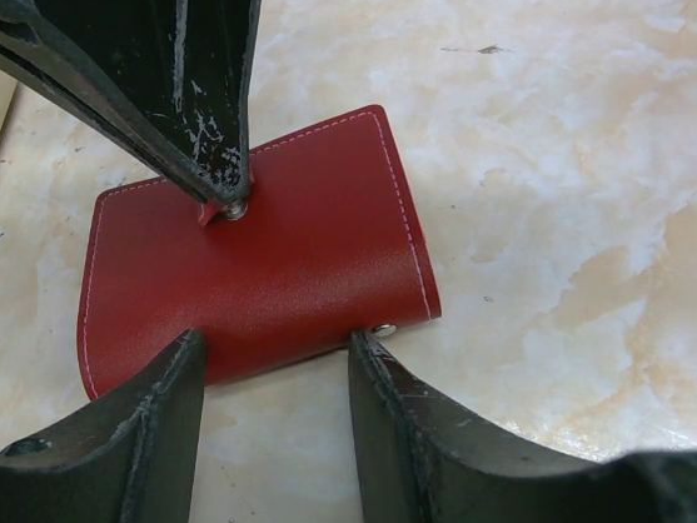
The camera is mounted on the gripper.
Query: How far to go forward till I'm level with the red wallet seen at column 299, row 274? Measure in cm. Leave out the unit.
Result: 1.4
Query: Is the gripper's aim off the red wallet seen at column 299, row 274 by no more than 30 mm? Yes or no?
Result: yes
